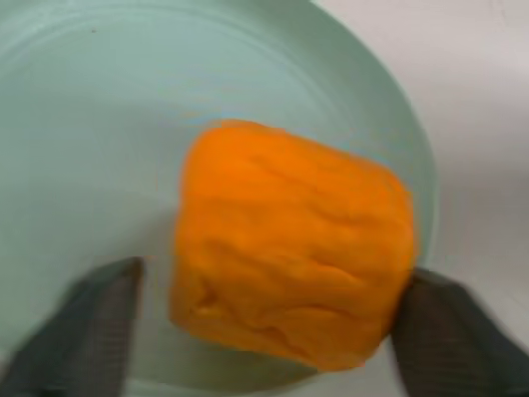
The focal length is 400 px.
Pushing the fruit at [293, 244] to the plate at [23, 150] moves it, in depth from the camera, farther
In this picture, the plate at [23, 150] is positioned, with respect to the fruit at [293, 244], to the left.
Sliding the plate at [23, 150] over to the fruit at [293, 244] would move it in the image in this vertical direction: down.
